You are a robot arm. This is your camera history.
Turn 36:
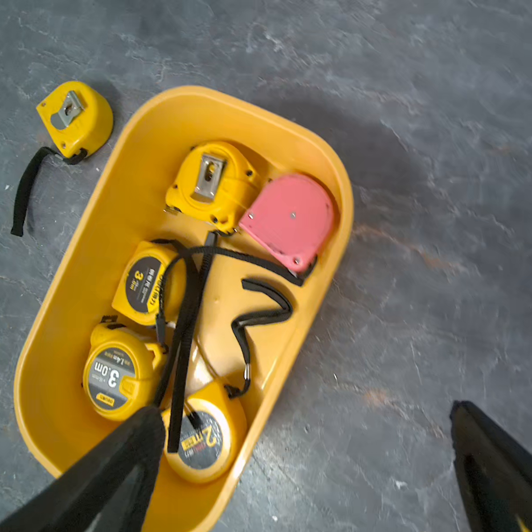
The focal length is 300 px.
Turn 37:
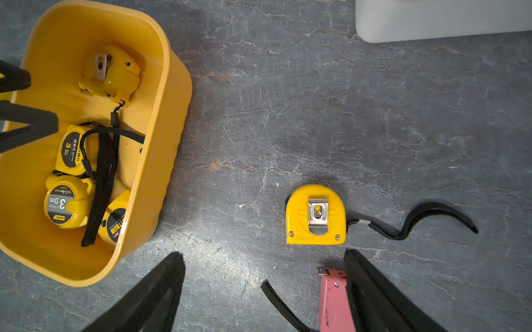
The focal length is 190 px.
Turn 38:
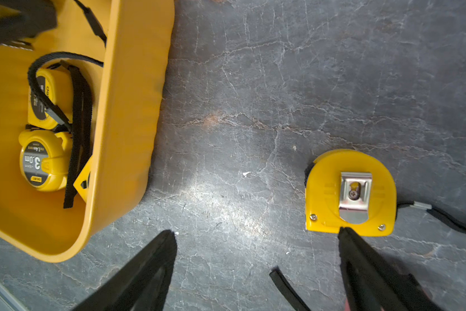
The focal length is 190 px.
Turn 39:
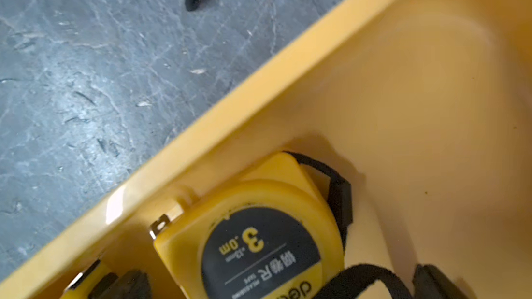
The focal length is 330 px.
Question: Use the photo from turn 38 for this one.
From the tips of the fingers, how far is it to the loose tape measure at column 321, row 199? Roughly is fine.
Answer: 60 millimetres

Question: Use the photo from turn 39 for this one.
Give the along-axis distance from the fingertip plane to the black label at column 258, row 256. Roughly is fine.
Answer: 10 millimetres

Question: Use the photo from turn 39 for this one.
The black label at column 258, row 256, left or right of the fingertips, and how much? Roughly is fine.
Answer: 7 millimetres left

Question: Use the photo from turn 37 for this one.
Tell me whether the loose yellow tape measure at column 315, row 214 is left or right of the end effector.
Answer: Right

